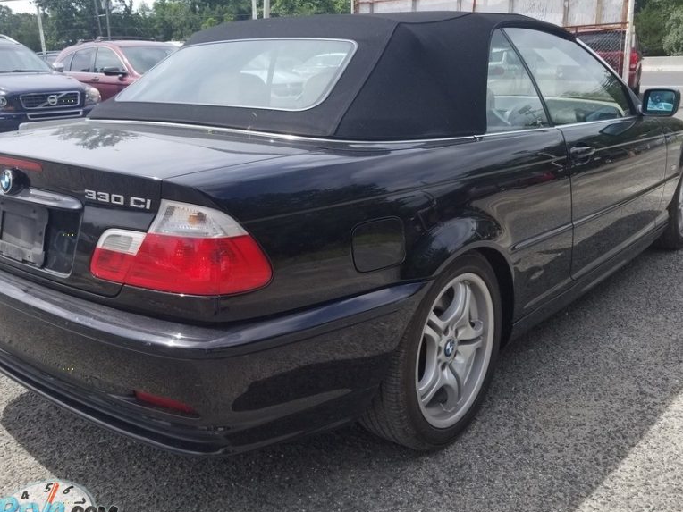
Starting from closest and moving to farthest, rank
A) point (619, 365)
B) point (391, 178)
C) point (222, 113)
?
point (391, 178) → point (222, 113) → point (619, 365)

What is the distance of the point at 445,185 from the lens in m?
2.40

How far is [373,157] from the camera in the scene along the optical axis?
7.36ft

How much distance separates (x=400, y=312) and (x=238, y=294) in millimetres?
583

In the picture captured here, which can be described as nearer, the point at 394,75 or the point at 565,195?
the point at 394,75

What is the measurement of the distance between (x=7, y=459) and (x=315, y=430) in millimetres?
1226

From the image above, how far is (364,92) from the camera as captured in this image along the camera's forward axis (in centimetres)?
249

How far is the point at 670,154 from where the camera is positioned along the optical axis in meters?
4.39

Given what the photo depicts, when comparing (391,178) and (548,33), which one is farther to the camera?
(548,33)

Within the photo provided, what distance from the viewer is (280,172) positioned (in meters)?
2.00

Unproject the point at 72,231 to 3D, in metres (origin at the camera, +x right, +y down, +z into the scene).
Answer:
(-0.82, -0.07, 2.06)

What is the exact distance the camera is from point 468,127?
8.84 ft

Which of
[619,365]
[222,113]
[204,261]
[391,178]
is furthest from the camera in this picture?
[619,365]

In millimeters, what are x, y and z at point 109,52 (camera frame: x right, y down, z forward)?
(-3958, -3477, 11456)

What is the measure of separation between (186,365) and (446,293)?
44.1 inches

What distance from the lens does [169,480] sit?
2.39m

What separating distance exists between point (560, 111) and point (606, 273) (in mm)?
955

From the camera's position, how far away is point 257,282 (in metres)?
1.88

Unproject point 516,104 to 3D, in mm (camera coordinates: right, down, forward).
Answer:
(768, -669, 3031)

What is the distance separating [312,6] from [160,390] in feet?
158

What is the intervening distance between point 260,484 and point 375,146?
4.05 ft

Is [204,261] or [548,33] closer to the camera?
[204,261]

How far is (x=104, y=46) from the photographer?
38.0ft
